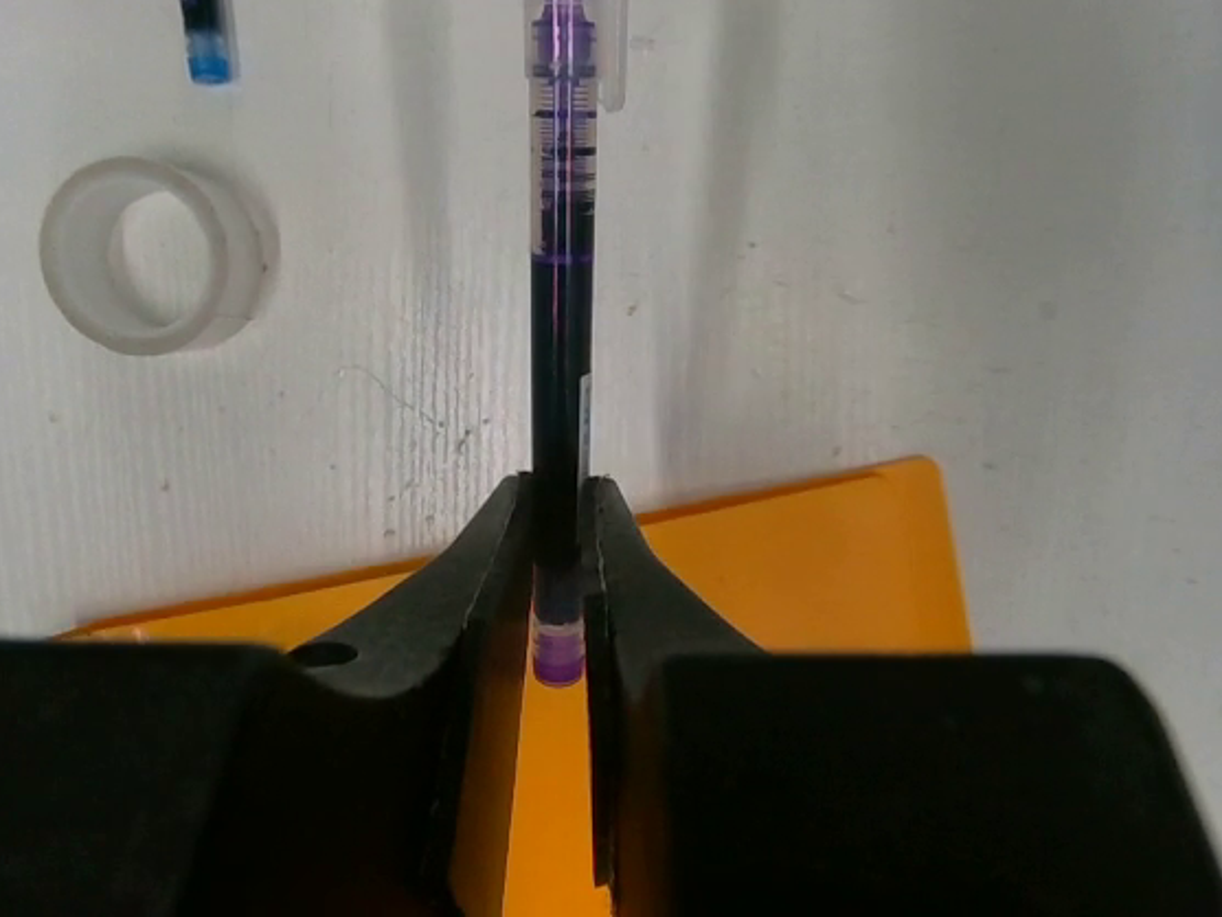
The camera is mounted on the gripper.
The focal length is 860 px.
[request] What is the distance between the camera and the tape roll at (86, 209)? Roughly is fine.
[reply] Somewhere near 23 cm.
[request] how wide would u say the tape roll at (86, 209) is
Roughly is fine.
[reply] Around 6 cm, I'd say.
